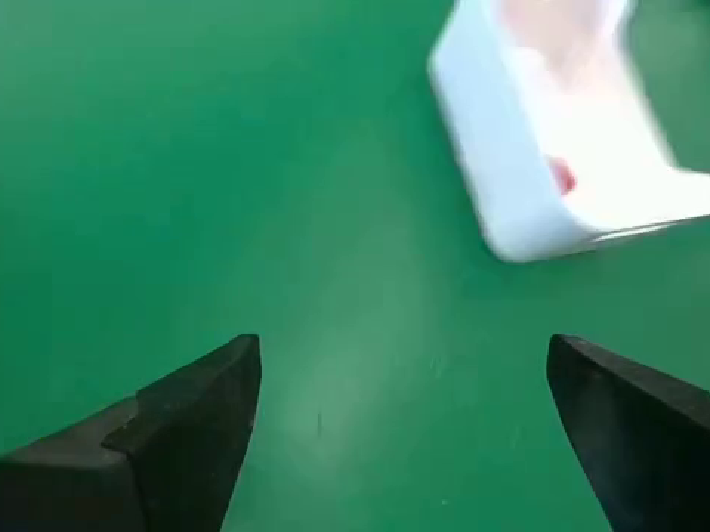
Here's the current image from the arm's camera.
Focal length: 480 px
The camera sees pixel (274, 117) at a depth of 30.6 cm.
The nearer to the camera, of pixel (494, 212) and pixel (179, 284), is pixel (179, 284).
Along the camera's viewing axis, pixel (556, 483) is 29.5 cm out.
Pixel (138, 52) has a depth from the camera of 28.8 cm.
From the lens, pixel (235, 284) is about 26.6 cm away.
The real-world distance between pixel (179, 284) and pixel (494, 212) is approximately 19.4 cm.
